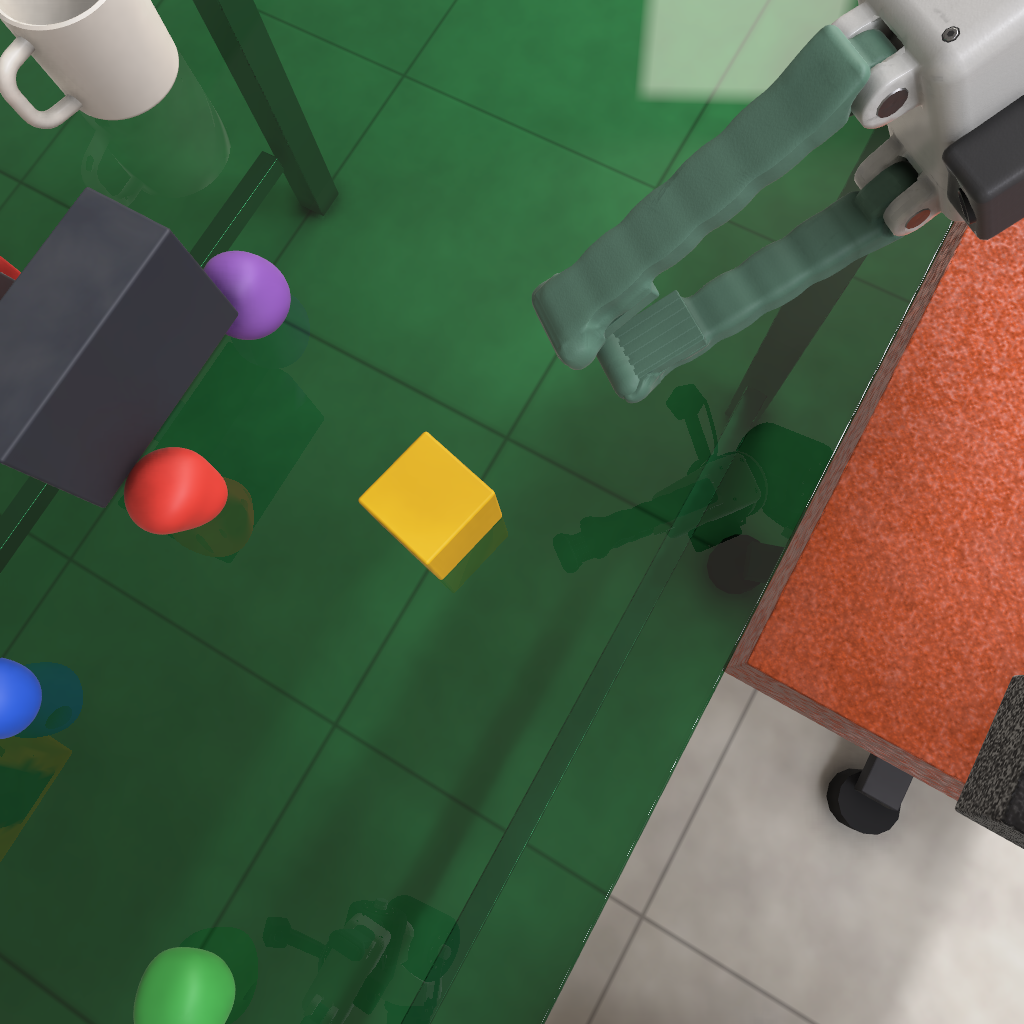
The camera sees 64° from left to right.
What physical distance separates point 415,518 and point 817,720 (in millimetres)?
413

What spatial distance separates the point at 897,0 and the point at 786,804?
3.549ft

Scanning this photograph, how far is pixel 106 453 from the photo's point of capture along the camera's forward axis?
1.461 ft

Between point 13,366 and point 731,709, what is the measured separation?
1001 millimetres

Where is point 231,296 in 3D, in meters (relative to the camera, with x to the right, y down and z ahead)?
(-0.170, -0.131, 0.493)

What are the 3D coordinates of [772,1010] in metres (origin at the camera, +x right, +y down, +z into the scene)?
(0.339, 0.649, 1.059)

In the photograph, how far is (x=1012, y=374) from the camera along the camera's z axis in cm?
64.3

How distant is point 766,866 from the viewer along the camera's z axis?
1.100m

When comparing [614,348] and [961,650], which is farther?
[961,650]

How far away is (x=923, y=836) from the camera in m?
1.097

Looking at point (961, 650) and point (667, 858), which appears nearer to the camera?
point (961, 650)

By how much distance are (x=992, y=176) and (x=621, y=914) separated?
3.528 ft

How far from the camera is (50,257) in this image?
0.407 metres

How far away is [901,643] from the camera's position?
0.600 meters

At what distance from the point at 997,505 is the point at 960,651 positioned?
11.7 cm

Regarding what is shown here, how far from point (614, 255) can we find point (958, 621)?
475 millimetres

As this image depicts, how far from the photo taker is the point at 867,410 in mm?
675

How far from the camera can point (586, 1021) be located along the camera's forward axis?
107.0cm

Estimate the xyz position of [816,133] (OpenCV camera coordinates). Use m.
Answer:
(0.087, -0.108, 0.233)

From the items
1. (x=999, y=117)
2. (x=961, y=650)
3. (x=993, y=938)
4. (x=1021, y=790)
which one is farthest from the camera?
(x=993, y=938)

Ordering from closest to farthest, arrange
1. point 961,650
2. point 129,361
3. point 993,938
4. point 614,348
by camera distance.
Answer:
point 614,348 → point 129,361 → point 961,650 → point 993,938

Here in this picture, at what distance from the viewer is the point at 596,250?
0.273 m

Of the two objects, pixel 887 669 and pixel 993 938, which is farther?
pixel 993 938
